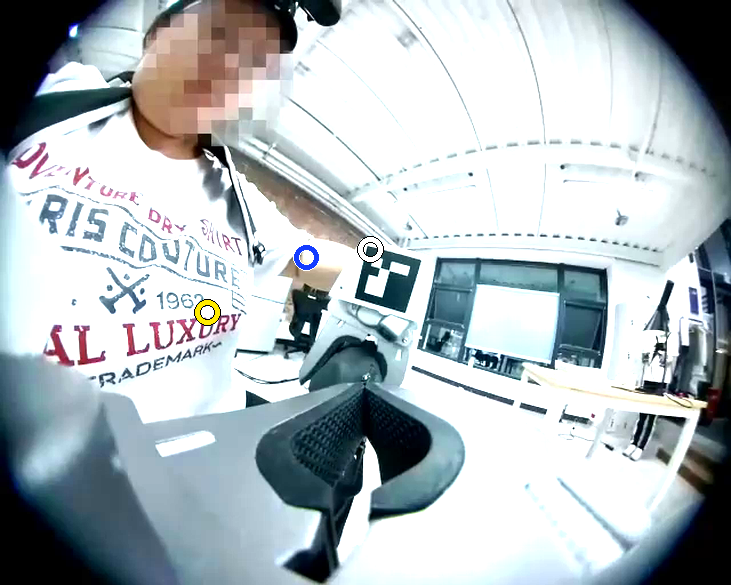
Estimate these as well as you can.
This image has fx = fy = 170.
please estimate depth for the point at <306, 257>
Roughly 29.8cm from the viewpoint.
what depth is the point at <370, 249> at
14.7cm or so.
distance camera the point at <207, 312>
Around 14.4cm.
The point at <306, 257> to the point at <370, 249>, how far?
approx 18.9cm
